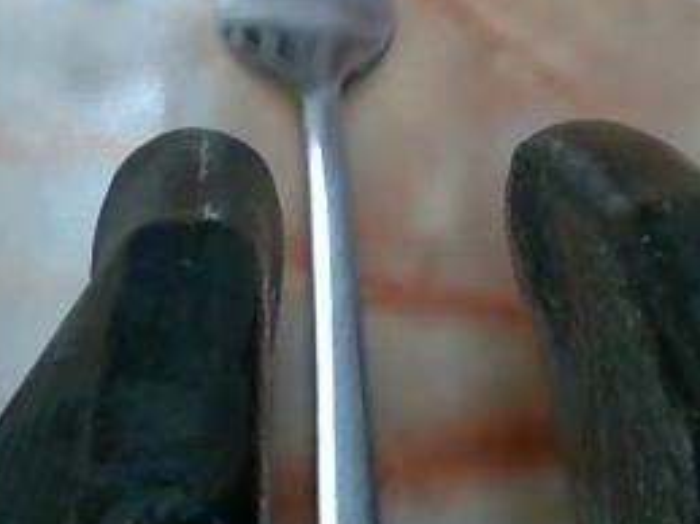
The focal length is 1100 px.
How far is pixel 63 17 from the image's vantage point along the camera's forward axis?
0.437 feet

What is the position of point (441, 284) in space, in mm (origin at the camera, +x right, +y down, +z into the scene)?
(9, 2, 117)

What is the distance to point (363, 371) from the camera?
4.32 inches

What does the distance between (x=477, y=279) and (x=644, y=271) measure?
0.046 meters

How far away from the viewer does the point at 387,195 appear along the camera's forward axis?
0.124 m

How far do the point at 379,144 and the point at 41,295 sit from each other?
4.3cm

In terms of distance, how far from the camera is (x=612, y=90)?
137 mm

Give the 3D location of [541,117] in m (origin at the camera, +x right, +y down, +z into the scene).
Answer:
(0.022, -0.017, 0.132)

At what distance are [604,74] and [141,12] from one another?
5.8cm

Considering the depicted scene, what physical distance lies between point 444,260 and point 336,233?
12 mm

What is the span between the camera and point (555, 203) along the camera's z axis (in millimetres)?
89

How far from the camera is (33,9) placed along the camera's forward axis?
13.4 centimetres

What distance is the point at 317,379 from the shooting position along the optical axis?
0.110 m

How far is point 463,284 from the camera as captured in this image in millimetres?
117

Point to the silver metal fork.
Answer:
(309, 85)
